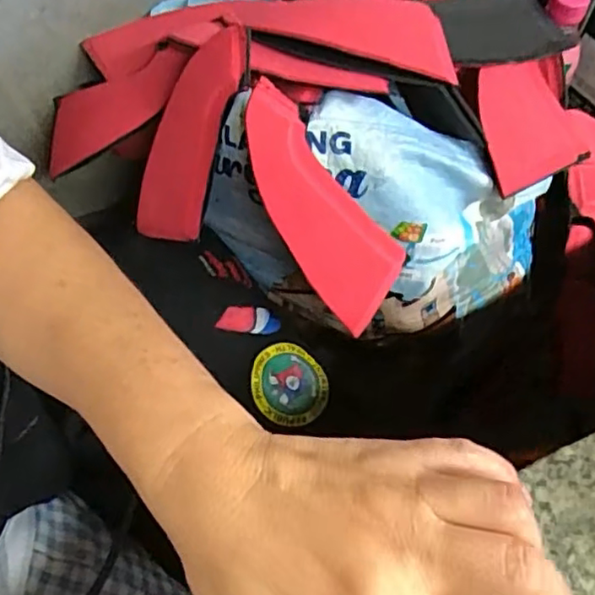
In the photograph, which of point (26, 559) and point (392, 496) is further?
point (26, 559)

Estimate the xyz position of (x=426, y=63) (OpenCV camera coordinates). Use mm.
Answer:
(85, -155, 417)

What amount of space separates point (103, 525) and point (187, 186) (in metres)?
0.273

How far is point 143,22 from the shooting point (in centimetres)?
53.9

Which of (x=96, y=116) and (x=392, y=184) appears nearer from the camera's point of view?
(x=392, y=184)

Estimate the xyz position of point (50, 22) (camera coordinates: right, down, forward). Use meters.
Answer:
(-0.209, -0.233, 0.506)

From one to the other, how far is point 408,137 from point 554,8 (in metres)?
0.192

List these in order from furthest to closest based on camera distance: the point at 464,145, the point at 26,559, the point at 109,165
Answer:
the point at 109,165, the point at 464,145, the point at 26,559

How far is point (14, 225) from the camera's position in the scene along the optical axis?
307mm

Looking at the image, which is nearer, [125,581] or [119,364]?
[119,364]

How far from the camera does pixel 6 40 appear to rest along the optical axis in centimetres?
49.8

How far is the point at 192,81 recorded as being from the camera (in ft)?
1.521

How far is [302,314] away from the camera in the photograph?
23.16 inches

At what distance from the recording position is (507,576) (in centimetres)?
20.2

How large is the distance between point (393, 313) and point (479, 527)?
325mm

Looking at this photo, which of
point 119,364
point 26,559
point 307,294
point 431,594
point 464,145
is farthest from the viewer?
point 307,294

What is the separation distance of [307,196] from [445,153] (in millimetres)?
108

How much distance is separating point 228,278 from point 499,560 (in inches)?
14.31

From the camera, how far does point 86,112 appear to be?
1.775ft

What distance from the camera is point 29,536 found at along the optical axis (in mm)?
421

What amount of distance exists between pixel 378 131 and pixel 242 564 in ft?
1.068

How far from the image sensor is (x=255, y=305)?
0.533 m

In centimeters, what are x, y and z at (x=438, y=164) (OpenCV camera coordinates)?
(10.4, -9.8, 46.7)
